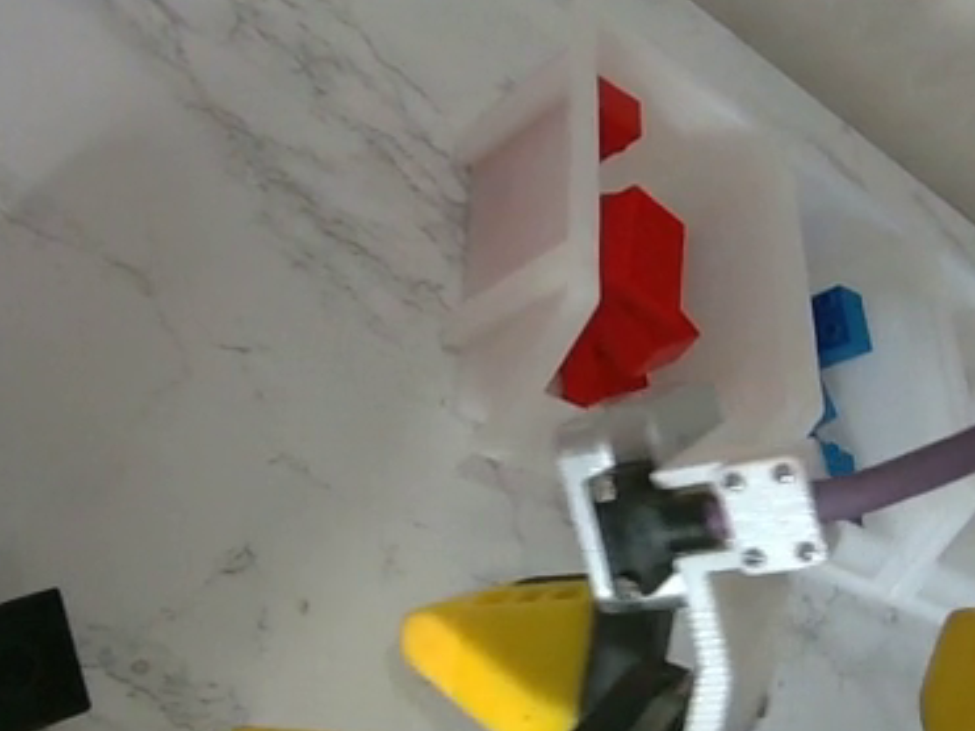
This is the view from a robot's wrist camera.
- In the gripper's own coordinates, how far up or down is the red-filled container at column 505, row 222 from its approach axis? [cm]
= down: 8.9
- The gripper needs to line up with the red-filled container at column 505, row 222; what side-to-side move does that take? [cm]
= right: 3.7
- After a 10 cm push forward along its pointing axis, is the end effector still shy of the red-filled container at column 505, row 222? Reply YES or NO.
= YES
